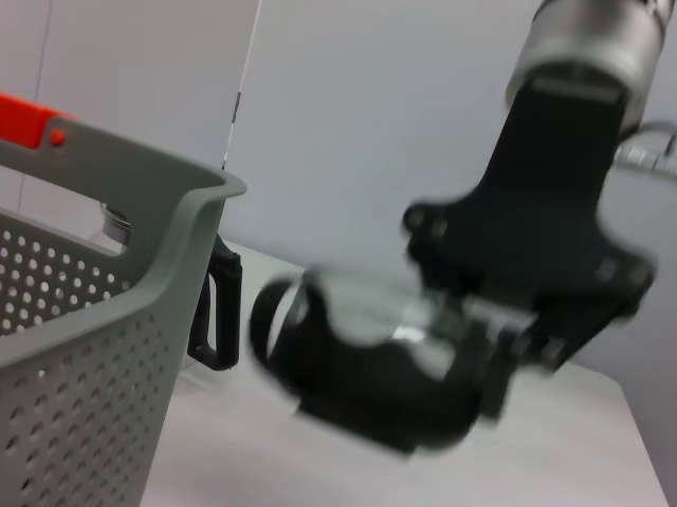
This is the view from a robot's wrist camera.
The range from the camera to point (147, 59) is 0.671 metres.
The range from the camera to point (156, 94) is 0.705 metres.
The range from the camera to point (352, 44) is 0.824 metres.
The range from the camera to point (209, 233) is 0.280 metres.
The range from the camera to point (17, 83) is 0.522 metres.
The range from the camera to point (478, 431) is 0.558 metres.
